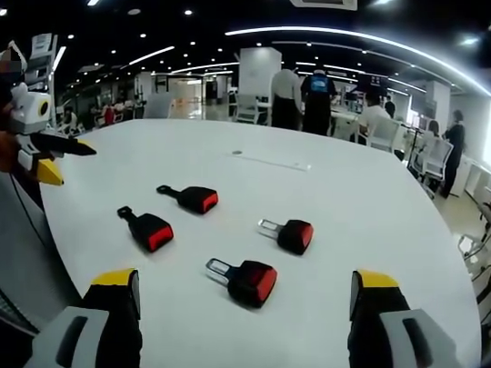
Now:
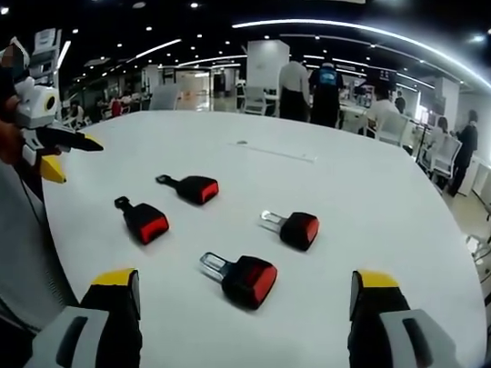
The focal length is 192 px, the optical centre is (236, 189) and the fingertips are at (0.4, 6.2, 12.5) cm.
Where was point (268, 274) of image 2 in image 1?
[269, 276]
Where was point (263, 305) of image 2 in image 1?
[265, 304]
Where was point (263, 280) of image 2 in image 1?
[265, 281]
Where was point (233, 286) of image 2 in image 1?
[238, 288]
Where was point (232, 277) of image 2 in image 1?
[236, 280]
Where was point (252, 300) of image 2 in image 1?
[256, 299]
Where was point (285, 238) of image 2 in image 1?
[282, 243]
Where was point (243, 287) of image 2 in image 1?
[247, 288]
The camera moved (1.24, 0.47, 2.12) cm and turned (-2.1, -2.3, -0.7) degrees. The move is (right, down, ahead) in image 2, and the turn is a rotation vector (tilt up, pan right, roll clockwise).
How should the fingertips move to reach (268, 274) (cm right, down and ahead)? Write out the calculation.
In image 1: (269, 276)
Lens distortion: small
Corrected for the turn = (269, 276) rotated by (2.1, 2.3, 0.7) degrees = (275, 269)
Disparity in x = 275 - 268 = 7 px, too small to triangulate
Depth: about 18.6 cm
Right of the camera: about 3.3 cm
Down from the camera: about 9.0 cm
From the fingertips = (right, down, depth) - fingertips = (3.3, 9.0, 18.6) - (0.4, 6.2, 12.5) = (2.9, 2.8, 6.1) cm
If I closed now, would that point be between the fingertips? no
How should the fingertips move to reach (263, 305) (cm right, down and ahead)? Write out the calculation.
In image 1: (265, 304)
Lens distortion: too large to triangulate
Depth: about 18.1 cm
Right of the camera: about 2.9 cm
Down from the camera: about 12.7 cm
From the fingertips = (right, down, depth) - fingertips = (2.9, 12.7, 18.1) - (0.4, 6.2, 12.5) = (2.5, 6.5, 5.6) cm
If I closed now, would that point be between the fingertips? no
